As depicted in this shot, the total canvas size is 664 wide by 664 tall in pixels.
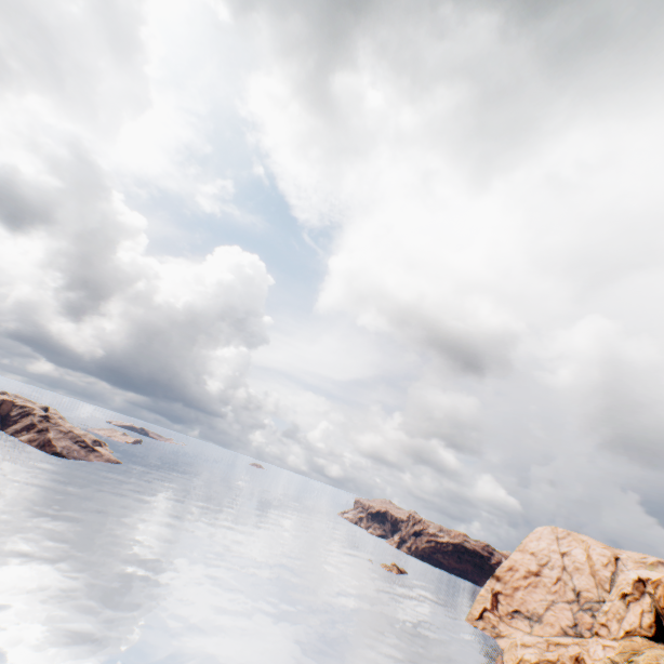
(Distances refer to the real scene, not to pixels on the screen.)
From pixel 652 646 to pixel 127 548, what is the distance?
83.3 metres

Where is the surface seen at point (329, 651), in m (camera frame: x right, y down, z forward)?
(-0.47, 45.63, 49.82)

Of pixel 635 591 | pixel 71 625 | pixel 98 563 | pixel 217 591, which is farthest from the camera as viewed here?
pixel 635 591

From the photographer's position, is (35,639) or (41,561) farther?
(41,561)

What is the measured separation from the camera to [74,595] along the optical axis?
138 feet

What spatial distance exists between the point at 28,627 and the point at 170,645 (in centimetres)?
1415

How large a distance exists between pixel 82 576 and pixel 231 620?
20999 millimetres

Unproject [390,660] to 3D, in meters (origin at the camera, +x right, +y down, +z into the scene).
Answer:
(8.90, 50.22, 53.48)

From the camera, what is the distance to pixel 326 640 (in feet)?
172

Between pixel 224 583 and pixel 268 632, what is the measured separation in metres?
14.2

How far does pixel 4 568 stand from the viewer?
42645 millimetres

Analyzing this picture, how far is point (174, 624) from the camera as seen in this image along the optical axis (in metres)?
43.4

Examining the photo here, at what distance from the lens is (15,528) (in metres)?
53.5

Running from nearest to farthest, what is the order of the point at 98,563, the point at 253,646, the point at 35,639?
the point at 35,639
the point at 253,646
the point at 98,563

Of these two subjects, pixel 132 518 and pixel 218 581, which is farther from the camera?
pixel 132 518

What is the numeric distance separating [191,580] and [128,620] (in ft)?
56.0

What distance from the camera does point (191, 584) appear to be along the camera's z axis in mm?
55301

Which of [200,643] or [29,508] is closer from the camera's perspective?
[200,643]

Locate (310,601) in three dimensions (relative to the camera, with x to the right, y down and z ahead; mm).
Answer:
(-4005, 50100, 64599)

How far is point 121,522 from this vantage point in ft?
233

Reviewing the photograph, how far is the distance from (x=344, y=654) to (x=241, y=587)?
799 inches

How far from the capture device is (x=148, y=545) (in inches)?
2536

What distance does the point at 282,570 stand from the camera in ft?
250
